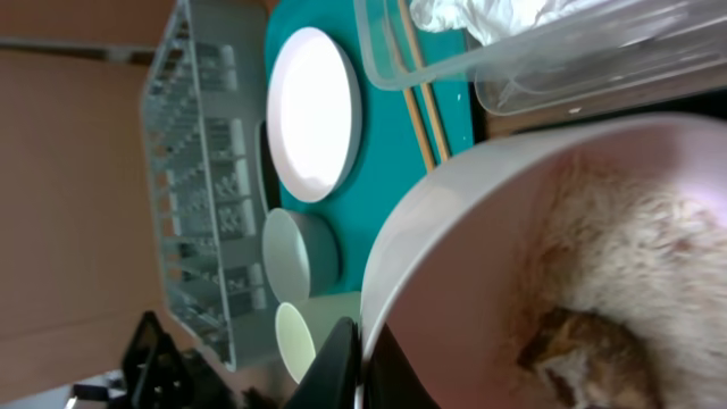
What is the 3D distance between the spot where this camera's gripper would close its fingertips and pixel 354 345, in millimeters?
15

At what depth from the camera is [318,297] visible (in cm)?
36.0

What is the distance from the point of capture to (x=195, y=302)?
2.532 feet

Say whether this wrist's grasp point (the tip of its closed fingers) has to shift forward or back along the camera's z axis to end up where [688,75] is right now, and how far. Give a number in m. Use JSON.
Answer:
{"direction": "forward", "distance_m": 0.068}

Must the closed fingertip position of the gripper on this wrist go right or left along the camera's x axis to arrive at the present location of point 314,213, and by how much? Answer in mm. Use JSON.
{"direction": "left", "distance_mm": 56}

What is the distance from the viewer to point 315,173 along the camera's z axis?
1.412 ft

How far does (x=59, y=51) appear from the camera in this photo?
2.948 ft

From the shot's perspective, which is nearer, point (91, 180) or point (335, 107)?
point (335, 107)

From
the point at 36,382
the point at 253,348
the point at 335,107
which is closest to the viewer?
the point at 335,107

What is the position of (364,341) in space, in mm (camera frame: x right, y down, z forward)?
(1, 30, 79)

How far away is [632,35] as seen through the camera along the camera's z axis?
0.159 metres

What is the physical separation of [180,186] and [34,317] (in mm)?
456

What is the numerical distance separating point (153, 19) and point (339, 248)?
58.8cm

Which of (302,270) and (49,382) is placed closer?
(302,270)

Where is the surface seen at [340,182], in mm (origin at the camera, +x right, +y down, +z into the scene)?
(-20, -21, 374)

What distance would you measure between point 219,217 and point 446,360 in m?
0.383

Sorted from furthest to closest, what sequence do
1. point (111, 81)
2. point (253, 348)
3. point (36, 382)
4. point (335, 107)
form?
point (111, 81) → point (36, 382) → point (253, 348) → point (335, 107)

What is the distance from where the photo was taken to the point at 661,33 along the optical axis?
0.161 metres

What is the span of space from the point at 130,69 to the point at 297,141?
811mm

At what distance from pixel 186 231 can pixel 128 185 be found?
261mm

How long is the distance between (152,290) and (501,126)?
3.399 ft

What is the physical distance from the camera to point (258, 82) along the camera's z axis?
1.577 ft

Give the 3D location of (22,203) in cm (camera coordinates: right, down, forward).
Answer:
(-78.3, 0.2, 84.5)

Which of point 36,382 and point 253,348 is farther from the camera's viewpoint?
point 36,382

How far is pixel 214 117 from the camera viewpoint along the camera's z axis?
45.1 cm

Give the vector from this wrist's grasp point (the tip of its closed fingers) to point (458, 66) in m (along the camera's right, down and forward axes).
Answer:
(0.041, -0.092, 0.060)

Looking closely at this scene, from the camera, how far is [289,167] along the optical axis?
1.509ft
